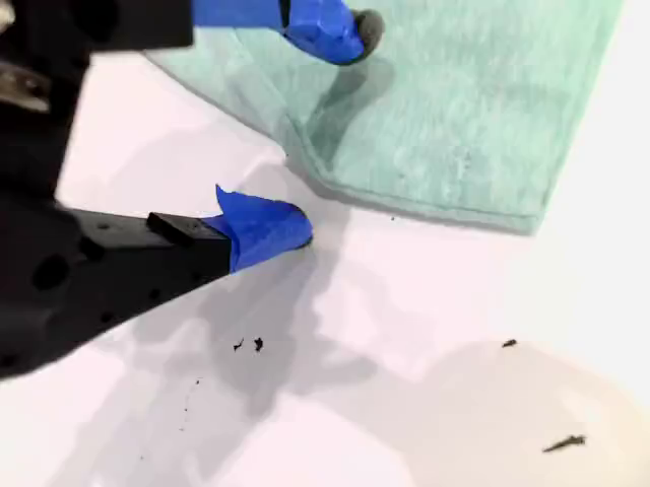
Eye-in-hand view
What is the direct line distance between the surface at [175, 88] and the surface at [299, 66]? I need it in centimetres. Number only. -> 8
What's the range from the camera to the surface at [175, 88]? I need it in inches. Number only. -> 8
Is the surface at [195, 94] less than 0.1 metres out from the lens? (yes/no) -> No.
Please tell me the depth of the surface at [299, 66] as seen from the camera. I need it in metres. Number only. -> 0.15
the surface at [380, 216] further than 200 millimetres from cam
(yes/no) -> No.
